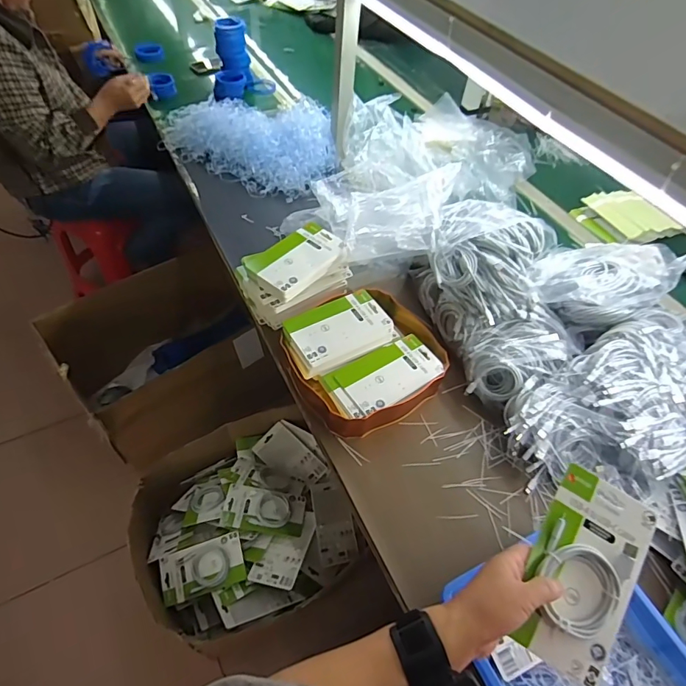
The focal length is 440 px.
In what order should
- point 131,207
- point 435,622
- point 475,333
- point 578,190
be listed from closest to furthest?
point 435,622, point 475,333, point 578,190, point 131,207

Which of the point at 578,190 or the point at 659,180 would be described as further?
the point at 578,190

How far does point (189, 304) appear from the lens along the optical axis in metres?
1.679

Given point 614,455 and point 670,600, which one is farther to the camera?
point 614,455

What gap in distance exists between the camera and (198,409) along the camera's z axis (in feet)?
4.240

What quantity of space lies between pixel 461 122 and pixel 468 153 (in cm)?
11.3

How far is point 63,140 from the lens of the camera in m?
1.225

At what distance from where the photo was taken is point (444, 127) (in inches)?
51.29

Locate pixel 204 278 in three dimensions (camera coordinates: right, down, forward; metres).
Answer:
(-0.512, -0.236, 1.679)

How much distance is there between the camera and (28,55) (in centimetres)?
118.0

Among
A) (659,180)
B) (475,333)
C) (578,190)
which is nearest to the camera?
(659,180)

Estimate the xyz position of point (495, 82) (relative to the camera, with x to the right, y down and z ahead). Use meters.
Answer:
(0.262, -0.440, 0.752)

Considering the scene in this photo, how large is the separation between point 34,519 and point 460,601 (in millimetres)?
1810

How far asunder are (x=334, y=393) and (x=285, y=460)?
0.472 m

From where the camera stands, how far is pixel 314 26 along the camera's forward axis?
195.1 centimetres

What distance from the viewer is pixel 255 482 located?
1050 millimetres

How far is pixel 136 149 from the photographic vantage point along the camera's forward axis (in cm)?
172.3

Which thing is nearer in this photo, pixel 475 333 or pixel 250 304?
pixel 475 333

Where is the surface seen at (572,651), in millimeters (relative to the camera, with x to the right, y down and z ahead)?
(210, 282, 379)

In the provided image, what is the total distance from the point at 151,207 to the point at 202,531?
1.163 meters

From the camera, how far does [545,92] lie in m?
0.664

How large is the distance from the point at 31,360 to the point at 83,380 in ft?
1.774

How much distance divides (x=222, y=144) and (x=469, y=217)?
74.1 centimetres
